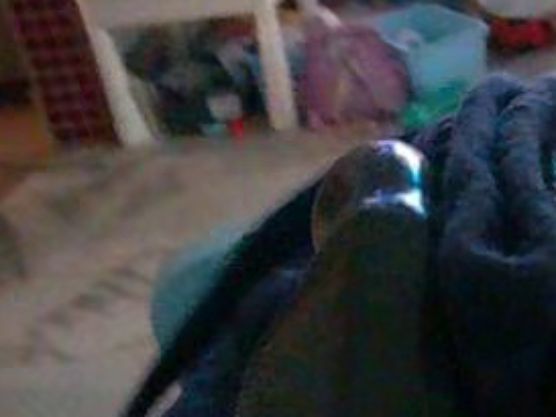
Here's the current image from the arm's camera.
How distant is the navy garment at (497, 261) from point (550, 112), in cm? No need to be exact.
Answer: Around 3 centimeters, point to point.
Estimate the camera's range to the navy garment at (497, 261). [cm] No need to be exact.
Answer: Around 6 centimeters.
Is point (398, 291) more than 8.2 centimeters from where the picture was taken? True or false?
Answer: False.
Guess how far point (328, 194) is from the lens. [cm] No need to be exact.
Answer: Looks like 9 centimeters.
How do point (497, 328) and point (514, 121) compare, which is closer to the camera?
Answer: Point (497, 328) is nearer.
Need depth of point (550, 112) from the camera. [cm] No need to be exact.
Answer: I'd estimate 9 centimeters.
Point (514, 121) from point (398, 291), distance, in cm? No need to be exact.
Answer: Approximately 3 centimeters.
